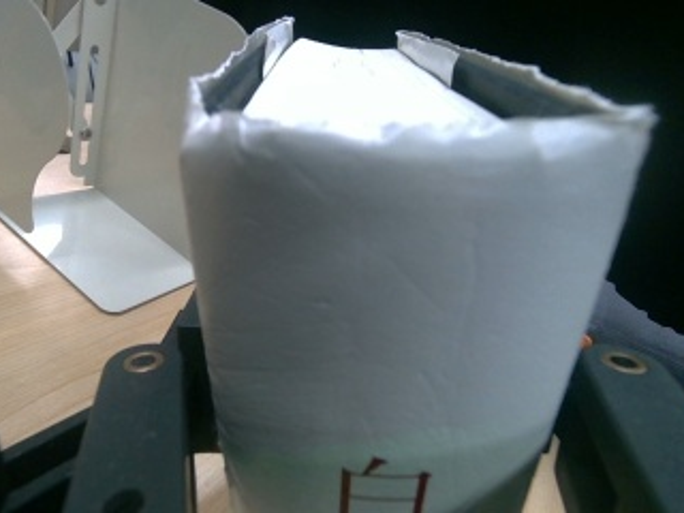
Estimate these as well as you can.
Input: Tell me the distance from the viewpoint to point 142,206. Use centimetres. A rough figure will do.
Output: 35 cm.
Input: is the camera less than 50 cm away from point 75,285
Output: Yes.
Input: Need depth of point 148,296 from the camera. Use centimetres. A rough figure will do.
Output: 30 cm.
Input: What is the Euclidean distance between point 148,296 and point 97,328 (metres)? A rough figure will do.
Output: 0.04 m.
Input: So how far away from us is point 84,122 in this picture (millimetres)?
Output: 337 mm.
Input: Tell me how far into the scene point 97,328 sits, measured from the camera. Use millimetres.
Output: 259 mm.
